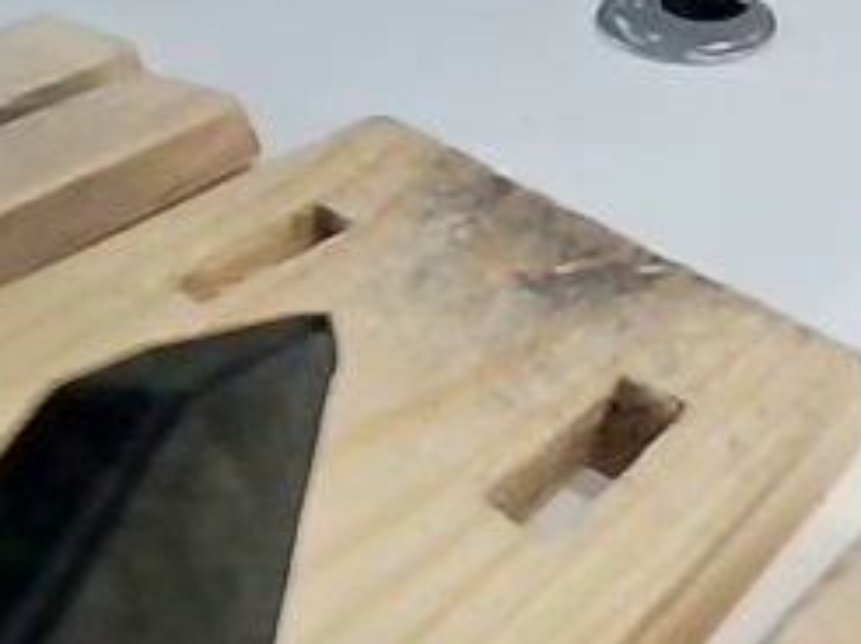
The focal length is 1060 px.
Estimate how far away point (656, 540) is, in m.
0.156
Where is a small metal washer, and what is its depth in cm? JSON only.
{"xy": [701, 26], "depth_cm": 34.0}
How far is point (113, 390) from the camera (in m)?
0.076
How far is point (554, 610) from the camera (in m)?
0.147
